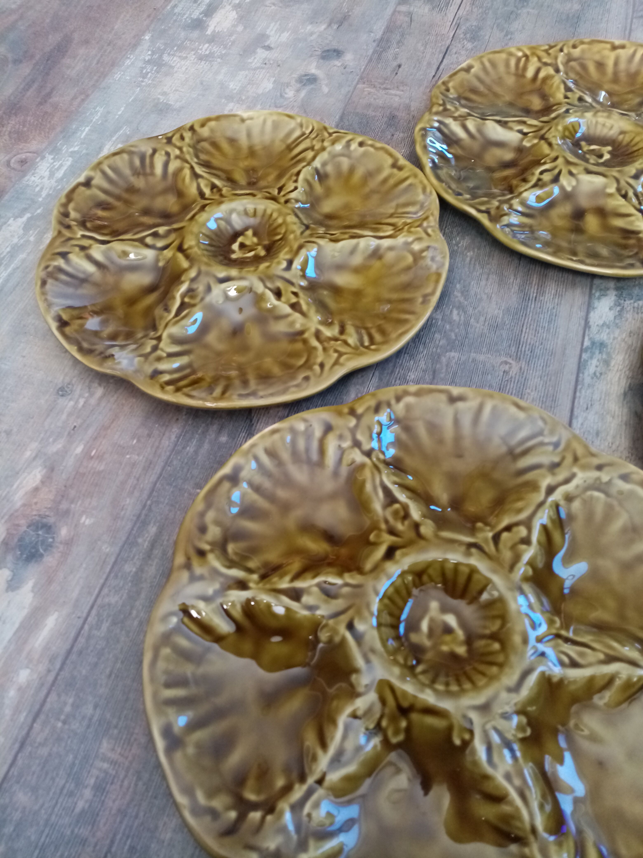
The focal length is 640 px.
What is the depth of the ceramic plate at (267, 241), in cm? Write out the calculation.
Edges: (38, 262), (448, 262)
Real span ≈ 25.6 cm
Span in pixels = 448 - 38 = 410 px
Depth = focal length · real span / span in pixels = 640 · 25.6 / 410 = 40.0 cm
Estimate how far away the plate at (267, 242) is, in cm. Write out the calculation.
Edges: (39, 260), (447, 260)
Real span ≈ 25.5 cm
Span in pixels = 447 - 39 = 408 px
Depth = focal length · real span / span in pixels = 640 · 25.5 / 408 = 40.0 cm
